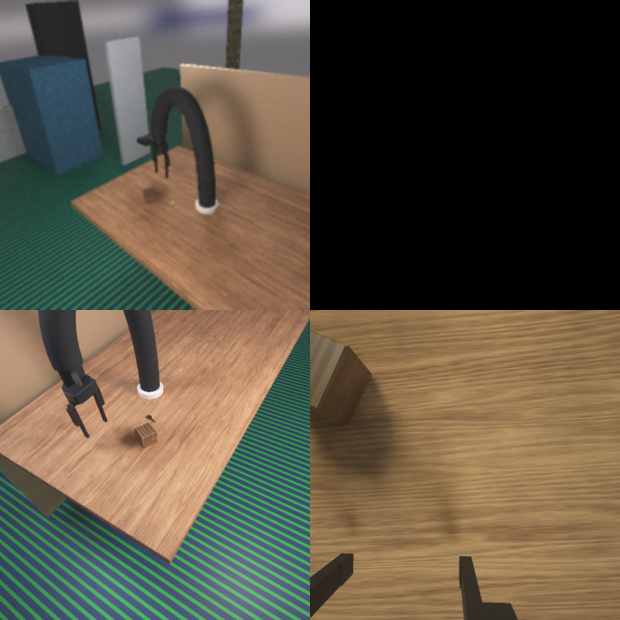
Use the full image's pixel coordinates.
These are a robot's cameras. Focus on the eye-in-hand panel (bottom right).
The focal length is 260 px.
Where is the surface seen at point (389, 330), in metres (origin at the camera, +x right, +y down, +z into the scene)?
(-0.063, -0.111, 0.208)

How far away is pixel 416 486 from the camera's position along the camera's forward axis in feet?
0.657

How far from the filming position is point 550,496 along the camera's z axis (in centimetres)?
20.2

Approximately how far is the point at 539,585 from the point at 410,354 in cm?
20.8

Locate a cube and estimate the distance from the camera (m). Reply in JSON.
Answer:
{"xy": [316, 373], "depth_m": 0.157}

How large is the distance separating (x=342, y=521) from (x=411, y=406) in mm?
107

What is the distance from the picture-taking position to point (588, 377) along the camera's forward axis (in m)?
0.208

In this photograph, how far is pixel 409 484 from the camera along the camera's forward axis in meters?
0.200

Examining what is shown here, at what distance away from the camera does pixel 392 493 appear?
19.9 cm

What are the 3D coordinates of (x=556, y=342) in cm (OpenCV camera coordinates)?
(7.3, -9.8, 21.0)

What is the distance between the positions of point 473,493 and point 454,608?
8.9 cm

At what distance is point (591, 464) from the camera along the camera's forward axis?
0.204 metres

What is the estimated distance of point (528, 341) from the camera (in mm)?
209

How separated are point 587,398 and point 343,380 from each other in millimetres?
183

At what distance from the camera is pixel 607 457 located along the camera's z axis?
204mm
